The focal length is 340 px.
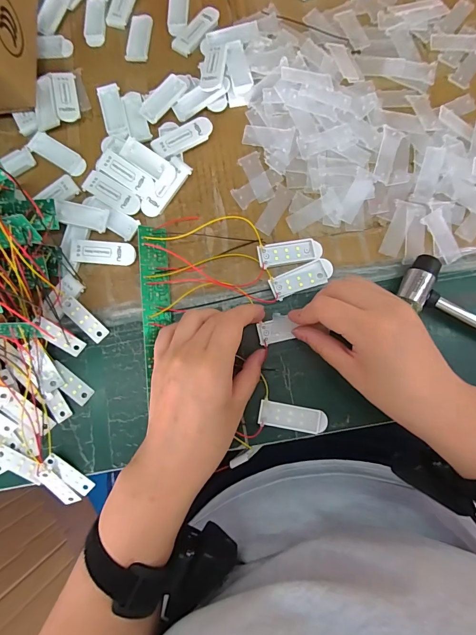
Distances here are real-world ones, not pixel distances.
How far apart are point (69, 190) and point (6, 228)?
0.306 ft

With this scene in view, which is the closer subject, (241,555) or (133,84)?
(241,555)

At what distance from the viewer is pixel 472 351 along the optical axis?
301mm

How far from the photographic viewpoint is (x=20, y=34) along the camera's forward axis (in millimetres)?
302

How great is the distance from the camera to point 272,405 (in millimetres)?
290

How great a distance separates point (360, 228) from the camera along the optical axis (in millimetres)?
308

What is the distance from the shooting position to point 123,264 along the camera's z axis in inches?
12.09

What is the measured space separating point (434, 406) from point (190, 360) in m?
0.164

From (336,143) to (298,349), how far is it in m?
0.189

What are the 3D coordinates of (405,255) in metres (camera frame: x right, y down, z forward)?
(0.151, -0.056, 0.305)

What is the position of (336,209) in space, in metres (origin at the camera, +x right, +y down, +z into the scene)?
(0.088, -0.096, 0.302)

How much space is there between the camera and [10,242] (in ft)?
0.807

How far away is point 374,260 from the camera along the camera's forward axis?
12.09 inches

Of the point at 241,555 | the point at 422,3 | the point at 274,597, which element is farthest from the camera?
the point at 422,3

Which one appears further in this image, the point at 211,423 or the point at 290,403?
the point at 290,403

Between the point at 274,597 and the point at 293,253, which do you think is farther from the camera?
the point at 293,253

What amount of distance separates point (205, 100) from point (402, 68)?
18.9 cm

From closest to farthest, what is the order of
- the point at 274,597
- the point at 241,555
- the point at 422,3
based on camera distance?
the point at 274,597 → the point at 241,555 → the point at 422,3

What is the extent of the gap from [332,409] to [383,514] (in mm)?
106

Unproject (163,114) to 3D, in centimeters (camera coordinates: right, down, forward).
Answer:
(-7.1, -19.1, 31.9)

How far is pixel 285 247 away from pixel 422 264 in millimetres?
117

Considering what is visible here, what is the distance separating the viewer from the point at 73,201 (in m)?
0.314

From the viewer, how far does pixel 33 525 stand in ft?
2.239
